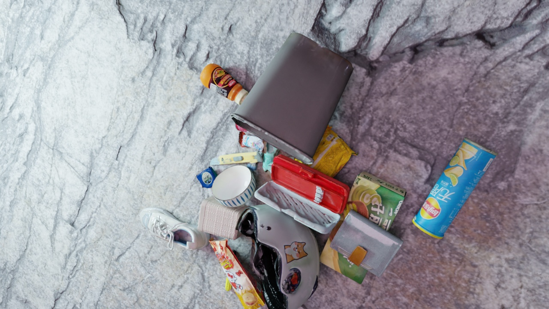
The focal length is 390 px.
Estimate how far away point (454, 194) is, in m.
0.790
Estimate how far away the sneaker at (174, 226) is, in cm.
114.2
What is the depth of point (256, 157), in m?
1.026
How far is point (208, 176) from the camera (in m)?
1.088
